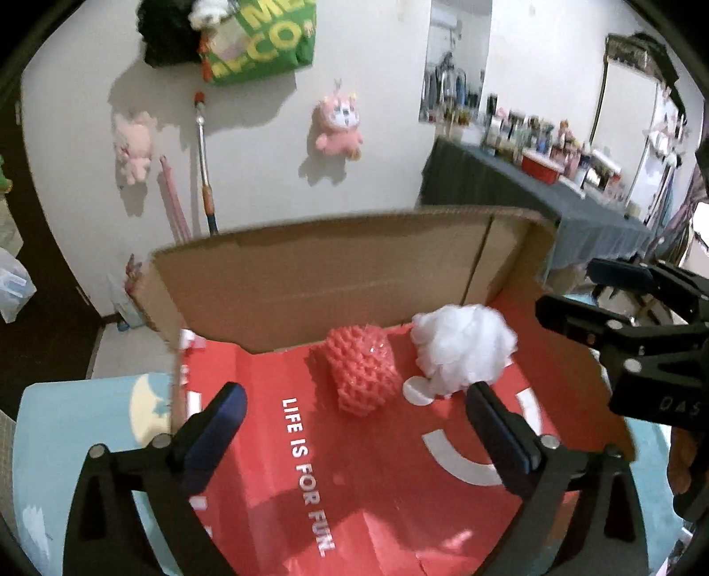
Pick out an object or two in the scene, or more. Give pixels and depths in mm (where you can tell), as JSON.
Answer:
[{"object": "red foam net", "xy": [361, 370]}, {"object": "cardboard box", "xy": [336, 283], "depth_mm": 251}]

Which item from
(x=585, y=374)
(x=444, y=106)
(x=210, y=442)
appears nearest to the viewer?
(x=210, y=442)

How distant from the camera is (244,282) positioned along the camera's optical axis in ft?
0.71

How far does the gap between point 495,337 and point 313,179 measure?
975 millimetres

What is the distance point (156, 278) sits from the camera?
0.18 metres

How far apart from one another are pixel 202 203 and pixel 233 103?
422 mm

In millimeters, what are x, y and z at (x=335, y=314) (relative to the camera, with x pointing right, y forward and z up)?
(-20, 277, -7)

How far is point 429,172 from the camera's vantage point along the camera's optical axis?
107.5 centimetres

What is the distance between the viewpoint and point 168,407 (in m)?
0.21

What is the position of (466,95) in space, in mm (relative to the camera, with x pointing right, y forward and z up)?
(470, 814, 894)

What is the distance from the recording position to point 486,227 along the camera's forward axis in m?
0.24

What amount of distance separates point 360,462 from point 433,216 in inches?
8.60

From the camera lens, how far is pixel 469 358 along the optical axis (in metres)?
0.23

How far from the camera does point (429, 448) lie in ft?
0.68

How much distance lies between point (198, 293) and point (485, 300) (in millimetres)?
325

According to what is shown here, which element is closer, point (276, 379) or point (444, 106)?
point (276, 379)

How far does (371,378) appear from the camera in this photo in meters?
0.21

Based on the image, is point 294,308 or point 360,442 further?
point 294,308
